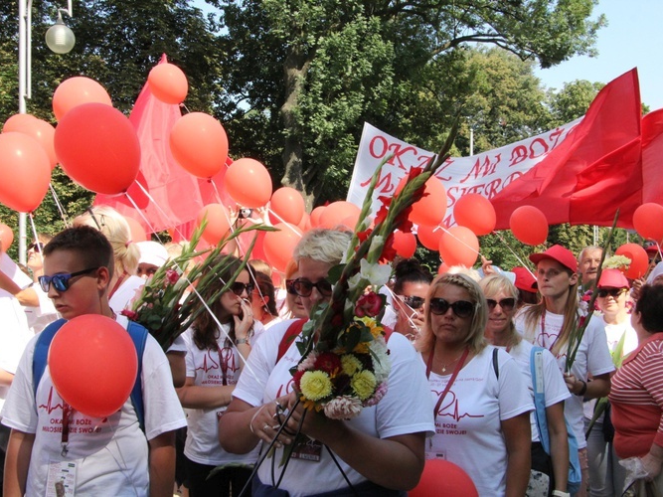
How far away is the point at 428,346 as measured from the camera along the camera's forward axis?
3556 mm

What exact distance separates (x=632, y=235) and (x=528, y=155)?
42.2m

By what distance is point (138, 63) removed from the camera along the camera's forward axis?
20.8m

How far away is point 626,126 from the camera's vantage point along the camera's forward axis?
9.04 m

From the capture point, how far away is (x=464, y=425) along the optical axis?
3.20m

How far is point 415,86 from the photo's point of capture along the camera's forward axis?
21312 mm

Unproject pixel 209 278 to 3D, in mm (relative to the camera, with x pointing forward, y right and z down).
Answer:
(3766, -615, 152)

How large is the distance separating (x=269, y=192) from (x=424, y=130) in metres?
16.5

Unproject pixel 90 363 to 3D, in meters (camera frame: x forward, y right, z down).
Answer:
(2.37, -0.76, 0.36)

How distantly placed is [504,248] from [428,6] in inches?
521

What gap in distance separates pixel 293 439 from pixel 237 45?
20.9 meters

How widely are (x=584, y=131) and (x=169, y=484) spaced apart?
8034mm

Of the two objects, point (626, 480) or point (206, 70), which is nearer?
point (626, 480)

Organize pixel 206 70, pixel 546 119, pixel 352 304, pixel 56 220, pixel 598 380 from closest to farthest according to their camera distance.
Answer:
1. pixel 352 304
2. pixel 598 380
3. pixel 56 220
4. pixel 206 70
5. pixel 546 119

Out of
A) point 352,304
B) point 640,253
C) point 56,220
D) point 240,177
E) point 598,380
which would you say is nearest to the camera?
point 352,304

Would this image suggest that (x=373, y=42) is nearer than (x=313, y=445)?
No

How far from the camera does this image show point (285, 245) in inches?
271

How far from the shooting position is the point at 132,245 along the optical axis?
13.8ft

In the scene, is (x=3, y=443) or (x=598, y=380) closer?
(x=3, y=443)

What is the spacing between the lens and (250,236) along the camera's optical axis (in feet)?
31.6

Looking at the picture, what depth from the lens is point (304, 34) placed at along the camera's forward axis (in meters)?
18.9

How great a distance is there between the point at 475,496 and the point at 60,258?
1.76 m

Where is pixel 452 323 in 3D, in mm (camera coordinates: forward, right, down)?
(3425, 553, 343)
